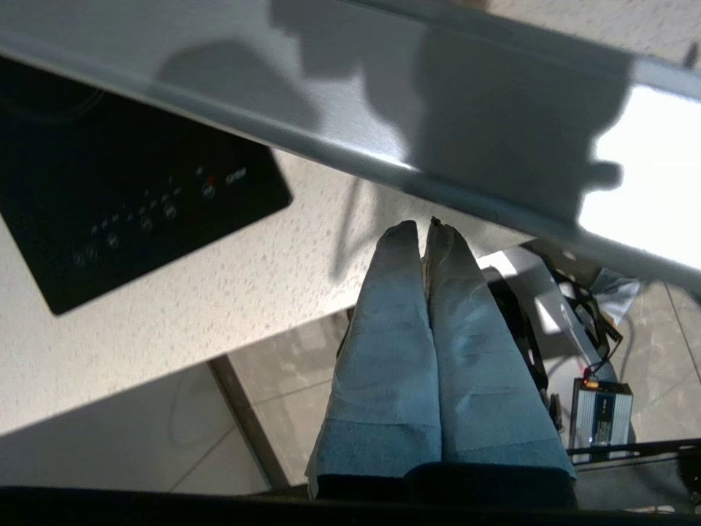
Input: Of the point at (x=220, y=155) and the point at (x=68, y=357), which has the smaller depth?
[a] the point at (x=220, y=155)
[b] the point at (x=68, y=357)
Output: a
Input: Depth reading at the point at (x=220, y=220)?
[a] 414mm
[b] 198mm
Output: a
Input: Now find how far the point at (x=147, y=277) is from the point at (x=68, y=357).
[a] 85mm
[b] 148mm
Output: b
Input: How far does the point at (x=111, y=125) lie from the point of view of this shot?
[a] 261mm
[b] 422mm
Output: b
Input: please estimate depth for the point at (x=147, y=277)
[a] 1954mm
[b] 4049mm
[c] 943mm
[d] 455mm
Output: d
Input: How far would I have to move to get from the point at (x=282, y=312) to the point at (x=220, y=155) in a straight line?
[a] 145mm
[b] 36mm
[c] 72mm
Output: a
